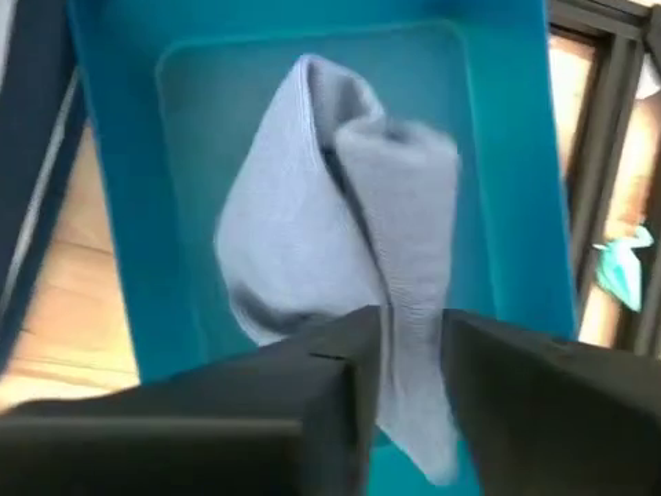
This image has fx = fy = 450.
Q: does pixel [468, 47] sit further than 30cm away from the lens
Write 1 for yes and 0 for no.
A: 0
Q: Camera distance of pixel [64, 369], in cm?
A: 24cm
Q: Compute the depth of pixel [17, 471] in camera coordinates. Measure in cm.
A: 4cm
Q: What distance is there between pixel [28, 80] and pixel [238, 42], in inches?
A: 4in
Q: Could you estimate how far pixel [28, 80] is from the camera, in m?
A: 0.16m
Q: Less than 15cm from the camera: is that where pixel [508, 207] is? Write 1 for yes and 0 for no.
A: 0
